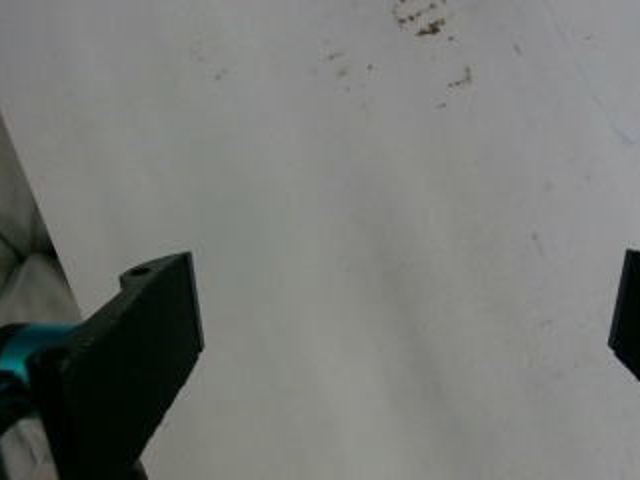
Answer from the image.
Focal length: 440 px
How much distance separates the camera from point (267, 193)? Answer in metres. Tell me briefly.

Relative to the camera, point (267, 193) sits at a depth of 0.237 metres.

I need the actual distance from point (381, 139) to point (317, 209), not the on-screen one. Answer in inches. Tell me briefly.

In the real scene, point (381, 139) and point (317, 209) are separated by 2.0 inches, point to point.

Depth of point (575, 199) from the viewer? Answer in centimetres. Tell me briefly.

The depth of point (575, 199) is 21.6 centimetres.

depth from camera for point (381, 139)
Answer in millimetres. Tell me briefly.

Looking through the camera, point (381, 139) is about 231 millimetres away.

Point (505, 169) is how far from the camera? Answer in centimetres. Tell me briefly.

The camera is separated from point (505, 169) by 22.2 centimetres.

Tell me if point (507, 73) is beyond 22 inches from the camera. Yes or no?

no

